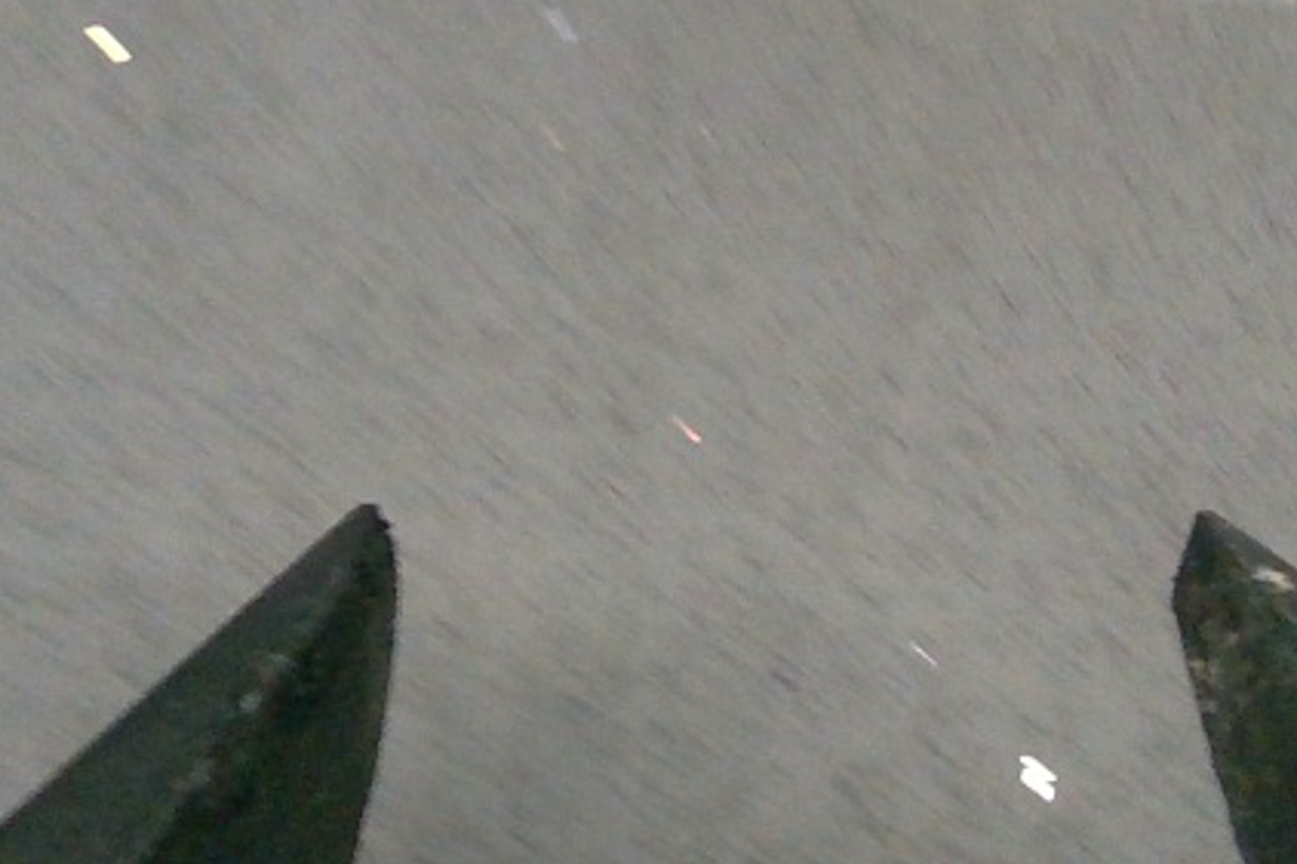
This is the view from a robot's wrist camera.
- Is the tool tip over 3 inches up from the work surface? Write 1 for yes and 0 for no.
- 1
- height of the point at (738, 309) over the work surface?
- It's 0.0 inches up.
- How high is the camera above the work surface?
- It's 10.0 inches up.
